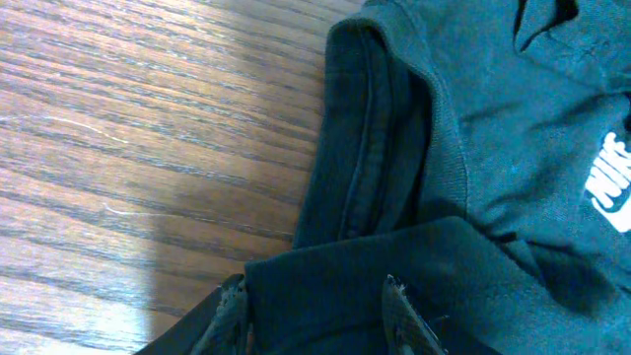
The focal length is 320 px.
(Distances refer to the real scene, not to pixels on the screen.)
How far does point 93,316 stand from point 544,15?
0.182 metres

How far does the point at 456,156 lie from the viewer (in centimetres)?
10.4

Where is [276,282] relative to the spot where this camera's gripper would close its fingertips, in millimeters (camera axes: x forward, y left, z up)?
(-2, 11, 3)

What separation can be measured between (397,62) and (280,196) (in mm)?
59

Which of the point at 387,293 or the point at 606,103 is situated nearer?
the point at 387,293

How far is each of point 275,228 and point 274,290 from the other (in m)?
0.019

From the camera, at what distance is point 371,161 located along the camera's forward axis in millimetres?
105

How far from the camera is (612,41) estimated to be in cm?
11.9

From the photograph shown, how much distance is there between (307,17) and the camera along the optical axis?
113 millimetres

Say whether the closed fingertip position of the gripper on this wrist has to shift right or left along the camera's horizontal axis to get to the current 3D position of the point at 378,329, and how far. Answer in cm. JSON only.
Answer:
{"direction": "right", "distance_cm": 1.8}

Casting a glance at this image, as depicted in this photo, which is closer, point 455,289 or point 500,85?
point 455,289

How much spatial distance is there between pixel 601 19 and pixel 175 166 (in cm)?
15.6

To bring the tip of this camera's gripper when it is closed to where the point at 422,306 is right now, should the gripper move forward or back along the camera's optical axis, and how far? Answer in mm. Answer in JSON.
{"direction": "back", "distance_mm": 24}

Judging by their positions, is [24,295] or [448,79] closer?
[24,295]

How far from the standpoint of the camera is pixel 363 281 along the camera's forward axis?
94 millimetres

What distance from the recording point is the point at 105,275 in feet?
0.300

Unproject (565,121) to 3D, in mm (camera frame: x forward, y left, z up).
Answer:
(120, -93, 21)

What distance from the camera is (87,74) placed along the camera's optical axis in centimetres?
9.7

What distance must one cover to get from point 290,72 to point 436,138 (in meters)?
0.053

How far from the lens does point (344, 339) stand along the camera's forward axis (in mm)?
92

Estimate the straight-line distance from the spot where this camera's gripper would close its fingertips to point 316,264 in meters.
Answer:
0.008

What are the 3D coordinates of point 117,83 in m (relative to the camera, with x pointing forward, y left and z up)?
(0.098, 0.062, 0.029)

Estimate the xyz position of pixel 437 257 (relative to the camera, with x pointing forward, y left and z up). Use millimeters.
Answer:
(96, -36, -24)

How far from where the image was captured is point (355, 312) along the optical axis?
93 millimetres
